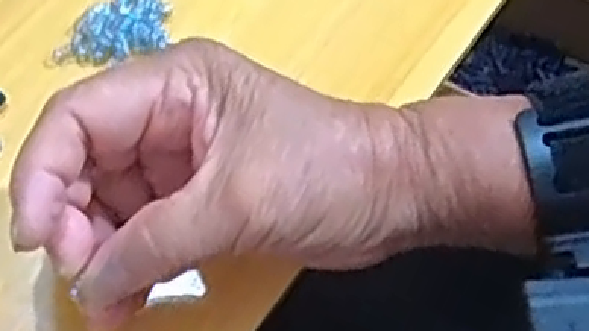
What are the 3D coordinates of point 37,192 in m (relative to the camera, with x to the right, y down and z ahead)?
(-0.075, 0.008, 0.270)

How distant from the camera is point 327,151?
0.29 m

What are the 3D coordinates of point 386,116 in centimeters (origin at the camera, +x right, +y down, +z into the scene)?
(2.9, -1.6, 29.9)

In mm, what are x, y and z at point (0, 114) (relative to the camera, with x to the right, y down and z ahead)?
(-112, -19, 350)

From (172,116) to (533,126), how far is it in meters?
0.11

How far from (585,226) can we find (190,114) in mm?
126

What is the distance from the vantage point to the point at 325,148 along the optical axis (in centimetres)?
28.6

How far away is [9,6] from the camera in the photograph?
37.2cm

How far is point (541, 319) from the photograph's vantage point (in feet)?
0.94

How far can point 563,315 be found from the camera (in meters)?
0.29

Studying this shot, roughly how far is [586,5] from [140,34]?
2.120 ft

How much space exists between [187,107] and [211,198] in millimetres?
31

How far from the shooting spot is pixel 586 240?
297mm

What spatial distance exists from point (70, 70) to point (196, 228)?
12.0 cm

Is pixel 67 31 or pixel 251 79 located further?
pixel 67 31

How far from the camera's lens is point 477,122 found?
0.30 metres

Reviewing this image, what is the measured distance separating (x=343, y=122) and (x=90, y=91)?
0.08 meters

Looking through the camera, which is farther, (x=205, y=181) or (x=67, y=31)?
(x=67, y=31)

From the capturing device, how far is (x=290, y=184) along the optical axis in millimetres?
282

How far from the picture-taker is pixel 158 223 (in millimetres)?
277

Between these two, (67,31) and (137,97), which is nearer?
(137,97)
